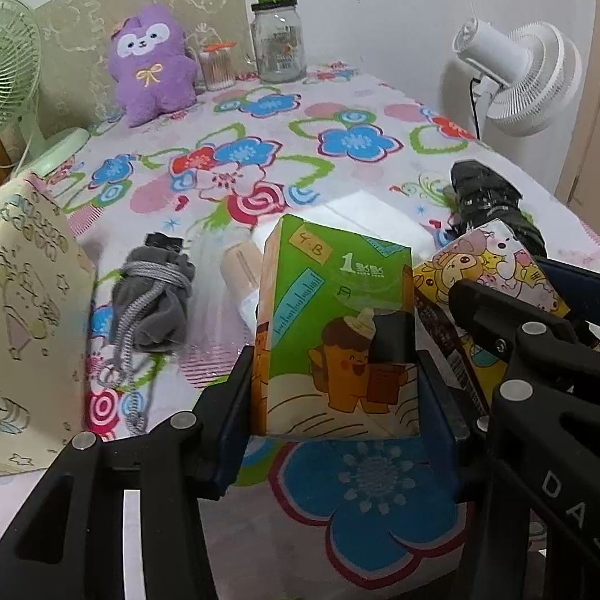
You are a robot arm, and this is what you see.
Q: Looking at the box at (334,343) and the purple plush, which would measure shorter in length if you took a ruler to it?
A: box
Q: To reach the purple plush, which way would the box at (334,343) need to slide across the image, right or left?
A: left
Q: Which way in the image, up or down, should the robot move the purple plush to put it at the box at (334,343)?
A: down
